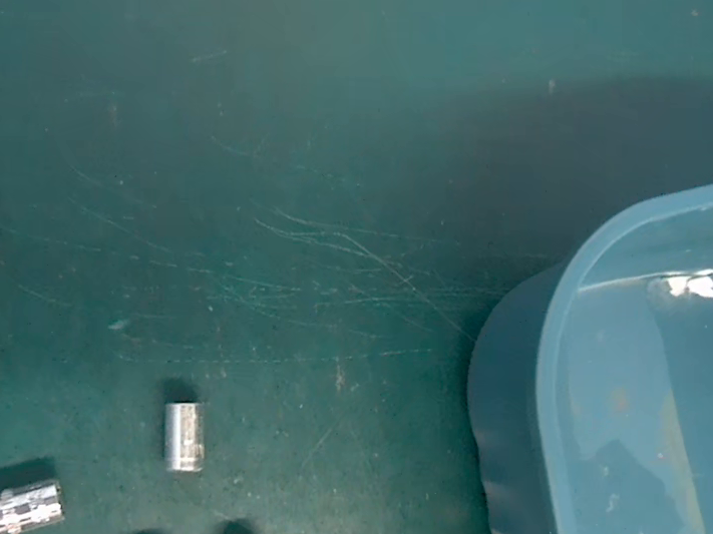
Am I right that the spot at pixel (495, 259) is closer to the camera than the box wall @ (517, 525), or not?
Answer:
no
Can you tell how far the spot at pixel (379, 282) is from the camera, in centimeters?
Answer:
roughly 22.3 centimeters
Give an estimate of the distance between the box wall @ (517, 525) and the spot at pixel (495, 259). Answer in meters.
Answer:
roughly 0.084 meters
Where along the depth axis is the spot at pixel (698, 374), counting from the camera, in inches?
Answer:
roughly 10.0 inches
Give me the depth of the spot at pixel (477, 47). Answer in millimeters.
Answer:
roughly 243 millimeters
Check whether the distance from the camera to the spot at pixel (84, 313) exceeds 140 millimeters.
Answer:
yes
